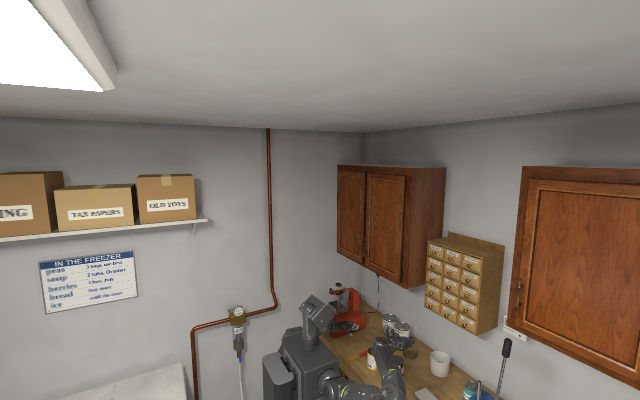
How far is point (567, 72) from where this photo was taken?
0.717 meters

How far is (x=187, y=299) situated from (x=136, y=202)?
2.517 feet

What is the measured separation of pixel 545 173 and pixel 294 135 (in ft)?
5.288

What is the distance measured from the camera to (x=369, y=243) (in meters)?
2.104

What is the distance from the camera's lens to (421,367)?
1898mm

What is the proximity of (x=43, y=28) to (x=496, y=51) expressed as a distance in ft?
2.306

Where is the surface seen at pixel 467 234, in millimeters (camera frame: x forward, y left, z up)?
(1777, -885, -207)

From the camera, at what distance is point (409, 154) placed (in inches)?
84.30

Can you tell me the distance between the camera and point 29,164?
1.584 m

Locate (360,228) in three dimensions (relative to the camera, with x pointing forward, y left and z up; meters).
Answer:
(2.180, -0.298, -0.210)

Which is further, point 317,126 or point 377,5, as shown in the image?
point 317,126

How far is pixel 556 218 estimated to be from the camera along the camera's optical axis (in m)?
1.099

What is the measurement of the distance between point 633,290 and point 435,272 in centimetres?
93.8

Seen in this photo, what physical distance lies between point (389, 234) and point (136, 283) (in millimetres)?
1651

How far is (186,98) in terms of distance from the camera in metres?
1.042

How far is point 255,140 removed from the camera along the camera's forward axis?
2.143m

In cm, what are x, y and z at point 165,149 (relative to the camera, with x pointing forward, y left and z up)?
(187.8, 97.9, 32.0)

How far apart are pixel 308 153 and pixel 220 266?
1079mm

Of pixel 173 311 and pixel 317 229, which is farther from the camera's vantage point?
pixel 317 229

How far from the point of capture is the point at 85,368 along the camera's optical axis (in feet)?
5.989

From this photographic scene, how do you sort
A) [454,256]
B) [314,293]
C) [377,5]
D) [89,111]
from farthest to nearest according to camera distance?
[314,293], [454,256], [89,111], [377,5]

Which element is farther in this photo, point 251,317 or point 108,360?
point 251,317

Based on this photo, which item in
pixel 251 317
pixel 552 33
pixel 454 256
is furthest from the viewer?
pixel 251 317
